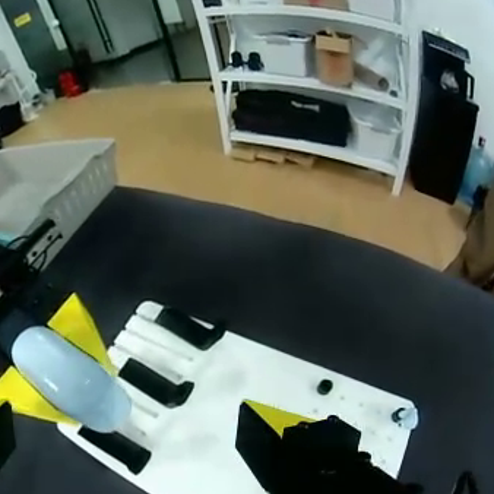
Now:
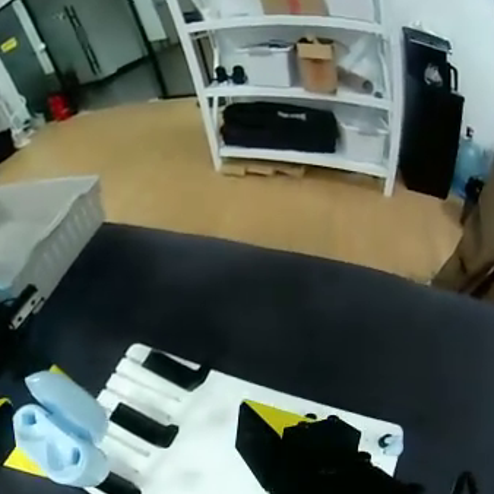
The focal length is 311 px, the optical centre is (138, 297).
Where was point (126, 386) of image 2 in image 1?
[136, 344]
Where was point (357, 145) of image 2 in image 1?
[368, 141]
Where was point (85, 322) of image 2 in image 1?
[94, 280]
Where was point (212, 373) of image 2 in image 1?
[227, 334]
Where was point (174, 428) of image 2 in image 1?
[189, 385]
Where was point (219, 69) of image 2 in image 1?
[235, 54]
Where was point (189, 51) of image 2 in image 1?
[206, 35]
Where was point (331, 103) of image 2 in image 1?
[345, 96]
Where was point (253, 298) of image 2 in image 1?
[268, 265]
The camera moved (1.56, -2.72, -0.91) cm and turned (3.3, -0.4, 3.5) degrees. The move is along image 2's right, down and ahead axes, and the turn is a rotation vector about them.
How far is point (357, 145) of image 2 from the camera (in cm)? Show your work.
Same point in image 1: (368, 141)
Lens distortion: too large to triangulate
Estimated depth ≈ 126.0 cm
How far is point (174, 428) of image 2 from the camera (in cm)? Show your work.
Same point in image 1: (189, 385)
Lens distortion: too large to triangulate
Estimated depth ≈ 23.2 cm
